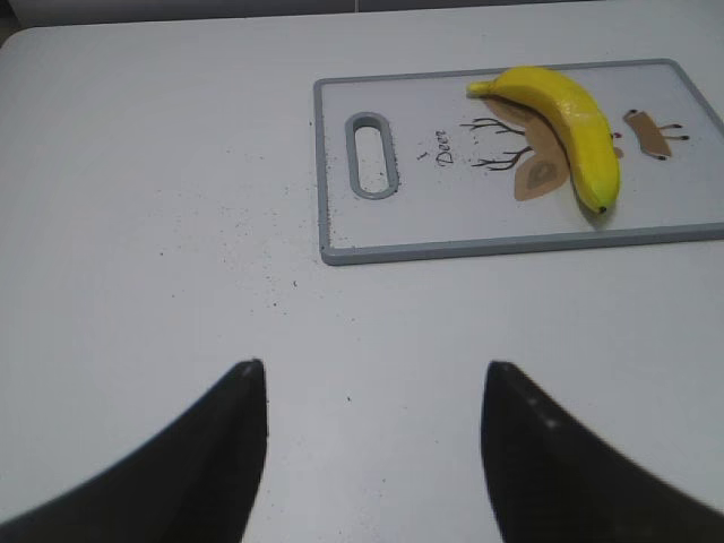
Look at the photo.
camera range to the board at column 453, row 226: 43.6 cm
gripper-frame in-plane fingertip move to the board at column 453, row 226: Right by 6.6 cm, down by 5.9 cm
